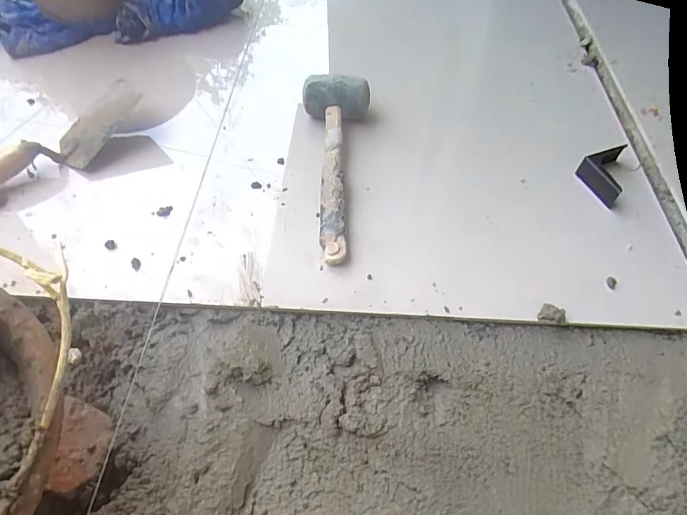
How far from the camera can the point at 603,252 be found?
1.684ft

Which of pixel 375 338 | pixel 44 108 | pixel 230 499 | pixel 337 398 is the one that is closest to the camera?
pixel 230 499

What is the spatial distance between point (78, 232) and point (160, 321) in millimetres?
164

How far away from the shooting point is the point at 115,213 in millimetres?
547

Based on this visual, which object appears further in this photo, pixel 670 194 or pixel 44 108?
pixel 44 108

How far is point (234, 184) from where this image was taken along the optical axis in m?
0.57

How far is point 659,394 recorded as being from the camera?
0.41m

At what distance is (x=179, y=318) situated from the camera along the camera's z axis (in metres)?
0.47

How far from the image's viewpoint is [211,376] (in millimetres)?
420

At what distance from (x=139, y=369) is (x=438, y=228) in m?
0.37

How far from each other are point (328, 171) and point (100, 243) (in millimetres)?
288

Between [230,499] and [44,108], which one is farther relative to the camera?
[44,108]

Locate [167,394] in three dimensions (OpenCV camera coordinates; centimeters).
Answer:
(-17.0, 13.3, 41.8)

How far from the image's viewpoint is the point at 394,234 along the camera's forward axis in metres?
0.52

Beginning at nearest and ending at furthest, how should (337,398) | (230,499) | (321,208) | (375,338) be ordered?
(230,499) < (337,398) < (375,338) < (321,208)

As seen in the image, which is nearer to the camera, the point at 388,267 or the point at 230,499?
the point at 230,499

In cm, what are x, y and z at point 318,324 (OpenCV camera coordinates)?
(-2.7, 7.3, 47.0)

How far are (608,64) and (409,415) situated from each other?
26.54 inches

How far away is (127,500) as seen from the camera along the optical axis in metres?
0.37

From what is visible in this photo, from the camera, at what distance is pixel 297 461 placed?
1.280 ft

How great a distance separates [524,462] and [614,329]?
182 millimetres

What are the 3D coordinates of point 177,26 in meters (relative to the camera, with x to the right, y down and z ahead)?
(-0.330, -0.459, 0.862)

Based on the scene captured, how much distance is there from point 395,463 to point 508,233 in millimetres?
299
